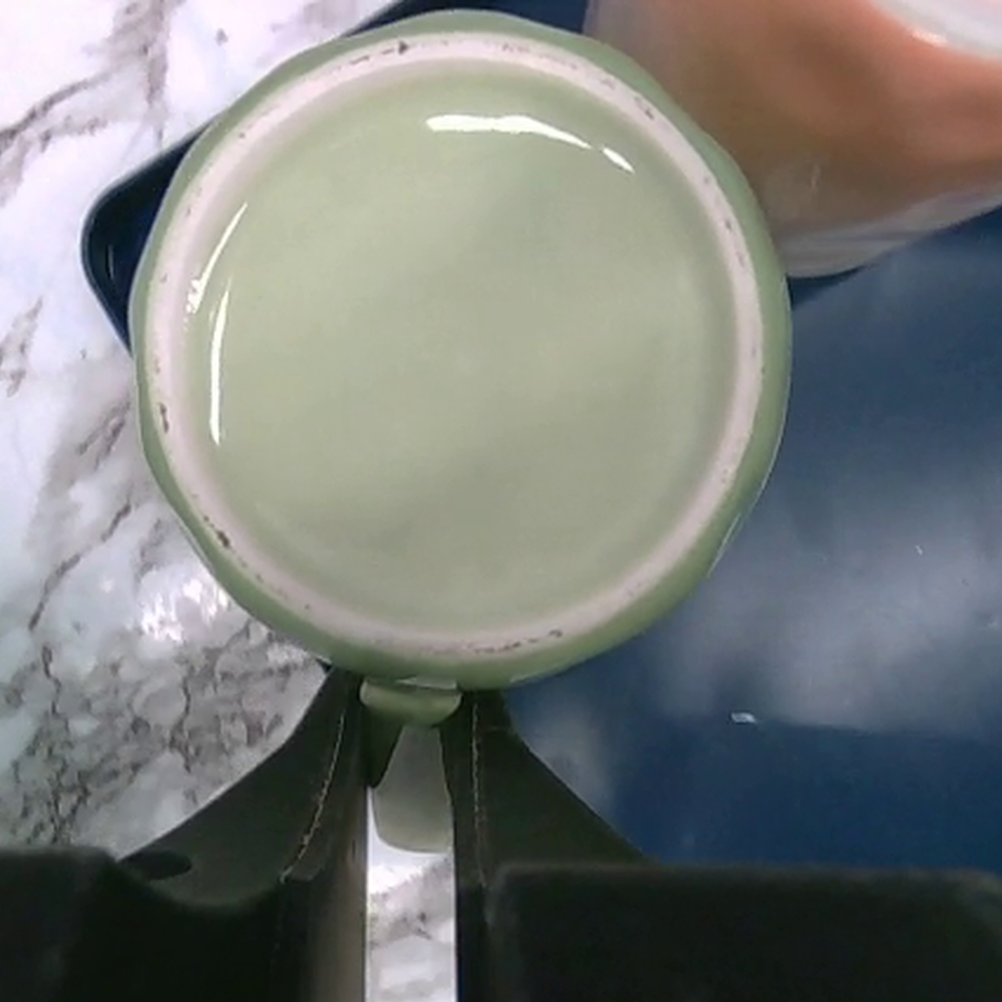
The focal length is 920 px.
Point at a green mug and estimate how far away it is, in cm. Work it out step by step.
Location: (462, 304)
Edges: (311, 53), (609, 645)
Apparent span = √((609 - 311)² + (645 - 53)²) = 663 px
Real span ≈ 7.4 cm
Depth = focal length × real span / apparent span = 920 × 7.4 / 663 = 10.3 cm
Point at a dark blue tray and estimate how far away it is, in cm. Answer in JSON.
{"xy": [937, 664], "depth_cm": 20.4}
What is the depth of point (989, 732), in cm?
20.6
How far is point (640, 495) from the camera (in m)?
0.107
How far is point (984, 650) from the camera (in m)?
0.203
